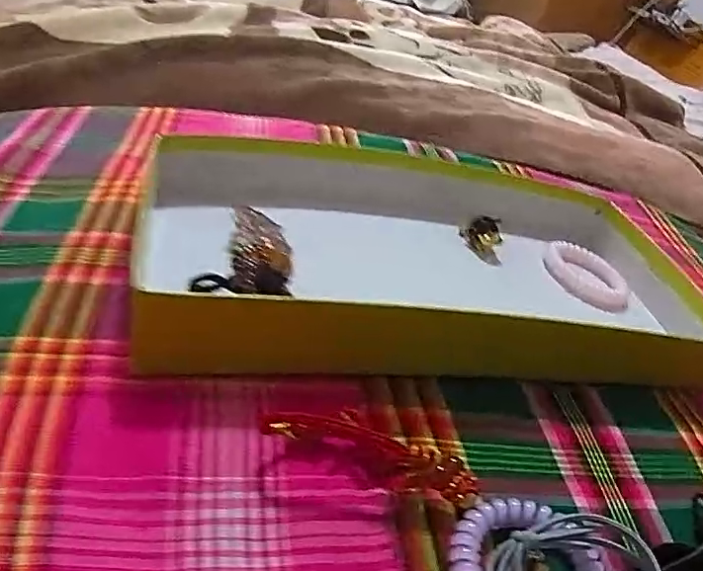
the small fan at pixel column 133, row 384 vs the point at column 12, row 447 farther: not in this picture
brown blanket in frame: yes
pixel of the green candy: not visible
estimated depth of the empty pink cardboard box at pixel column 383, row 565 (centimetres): no empty pink cardboard box visible
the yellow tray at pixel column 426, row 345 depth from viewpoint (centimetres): 21.5
